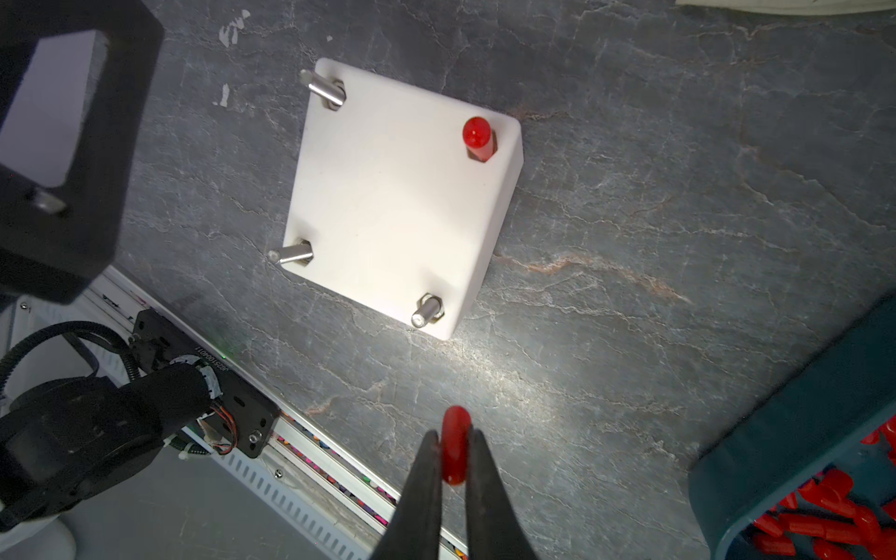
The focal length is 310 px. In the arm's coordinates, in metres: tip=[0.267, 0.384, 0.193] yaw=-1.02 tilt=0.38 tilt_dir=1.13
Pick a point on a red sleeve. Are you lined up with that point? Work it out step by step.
Red sleeve: at (456, 450)
Where the gripper would land: (451, 451)
Offset right in the picture ≈ 0.003 m
Offset up in the picture ≈ 0.004 m
Picture right, in the arm's axes = (cos(yaw), sin(yaw)) = (cos(-1.02), sin(-1.02)) = (0.523, -0.852)
Picture up, in the arm's axes = (-sin(yaw), cos(yaw)) = (0.852, 0.523)
Move = offset right * picture right + offset up * picture up = 0.003 * (0.523, -0.852) + 0.004 * (0.852, 0.523) = (0.005, 0.000) m
Goal = tip + move = (0.267, 0.384) + (0.005, 0.000) = (0.272, 0.384) m
Distance to move = sqrt(0.005^2 + 0.000^2) = 0.005 m
Lined up (within 0.02 m)? 0.005 < 0.02, so yes
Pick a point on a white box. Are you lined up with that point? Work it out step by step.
White box: at (397, 203)
Where the gripper would land: (451, 451)
Offset right in the picture ≈ -0.043 m
Offset up in the picture ≈ 0.073 m
Picture right, in the arm's axes = (cos(yaw), sin(yaw)) = (cos(-1.02), sin(-1.02)) = (0.523, -0.852)
Picture up, in the arm's axes = (-sin(yaw), cos(yaw)) = (0.852, 0.523)
Move = offset right * picture right + offset up * picture up = -0.043 * (0.523, -0.852) + 0.073 * (0.852, 0.523) = (0.040, 0.075) m
Goal = tip + move = (0.267, 0.384) + (0.040, 0.075) = (0.307, 0.459) m
Distance to move = sqrt(0.040^2 + 0.075^2) = 0.085 m
Lined up (within 0.02 m)? 0.085 >= 0.02, so no
